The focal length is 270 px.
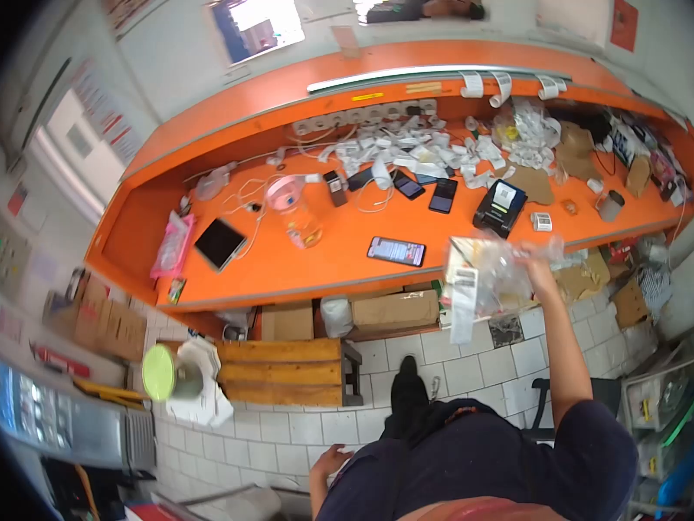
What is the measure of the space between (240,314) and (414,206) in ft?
3.69

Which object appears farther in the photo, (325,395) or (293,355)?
(293,355)

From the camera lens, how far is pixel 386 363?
140.0 centimetres

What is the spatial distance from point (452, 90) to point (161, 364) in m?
1.51

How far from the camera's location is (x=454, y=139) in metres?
1.01

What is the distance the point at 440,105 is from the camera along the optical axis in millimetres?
1011

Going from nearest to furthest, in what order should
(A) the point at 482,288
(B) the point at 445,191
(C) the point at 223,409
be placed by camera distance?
(A) the point at 482,288 → (B) the point at 445,191 → (C) the point at 223,409

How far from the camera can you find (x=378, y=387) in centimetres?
134.8

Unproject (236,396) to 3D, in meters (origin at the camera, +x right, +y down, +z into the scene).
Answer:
(-0.517, 0.618, 1.034)

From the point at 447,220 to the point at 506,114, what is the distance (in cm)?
60.3

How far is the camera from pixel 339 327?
4.280ft

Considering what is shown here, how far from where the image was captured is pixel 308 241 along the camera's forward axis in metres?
0.87

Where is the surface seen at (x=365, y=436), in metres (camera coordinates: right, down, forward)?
(0.078, 0.948, 1.209)

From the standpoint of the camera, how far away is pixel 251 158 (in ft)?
4.19

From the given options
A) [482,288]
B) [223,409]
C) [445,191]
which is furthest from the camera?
[223,409]

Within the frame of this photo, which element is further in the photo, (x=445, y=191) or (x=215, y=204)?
(x=215, y=204)

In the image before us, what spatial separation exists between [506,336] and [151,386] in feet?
6.09

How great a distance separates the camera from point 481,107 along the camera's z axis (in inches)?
39.01

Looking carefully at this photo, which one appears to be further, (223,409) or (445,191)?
(223,409)

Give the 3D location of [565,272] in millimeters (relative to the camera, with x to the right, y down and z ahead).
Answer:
(1095, 66, 1017)

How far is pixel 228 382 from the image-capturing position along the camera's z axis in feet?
3.55

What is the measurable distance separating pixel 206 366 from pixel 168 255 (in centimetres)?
55.9

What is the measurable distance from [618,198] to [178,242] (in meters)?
1.86
